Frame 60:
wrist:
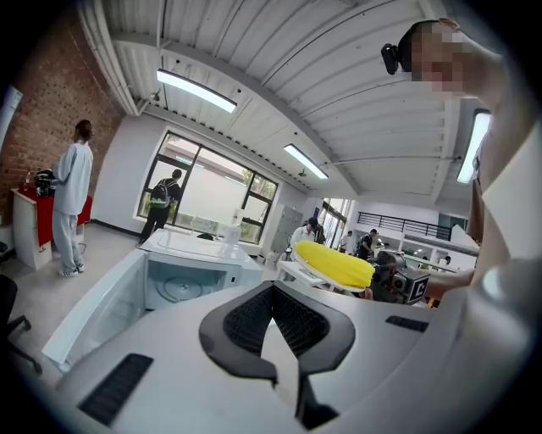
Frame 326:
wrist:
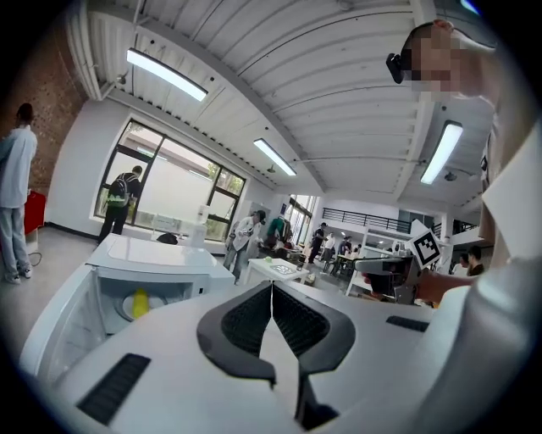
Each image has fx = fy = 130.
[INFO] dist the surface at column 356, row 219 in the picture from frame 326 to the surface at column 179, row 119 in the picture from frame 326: 7.54 m.
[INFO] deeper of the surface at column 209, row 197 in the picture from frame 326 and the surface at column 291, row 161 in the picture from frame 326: The surface at column 209, row 197 in the picture from frame 326.
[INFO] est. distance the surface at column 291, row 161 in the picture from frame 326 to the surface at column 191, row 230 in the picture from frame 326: 2.78 m.
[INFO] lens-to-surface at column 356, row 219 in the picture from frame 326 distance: 5.59 m.
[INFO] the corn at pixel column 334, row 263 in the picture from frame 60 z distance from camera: 0.21 m.
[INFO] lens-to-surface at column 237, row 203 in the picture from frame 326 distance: 4.16 m.
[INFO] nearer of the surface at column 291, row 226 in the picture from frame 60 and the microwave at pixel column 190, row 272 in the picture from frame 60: The microwave at pixel column 190, row 272 in the picture from frame 60.
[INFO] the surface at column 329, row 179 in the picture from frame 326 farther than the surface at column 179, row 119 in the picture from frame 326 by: 1.05 m.
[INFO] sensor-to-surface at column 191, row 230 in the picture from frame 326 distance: 2.65 m.
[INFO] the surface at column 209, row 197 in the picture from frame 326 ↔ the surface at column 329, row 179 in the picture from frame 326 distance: 3.33 m.
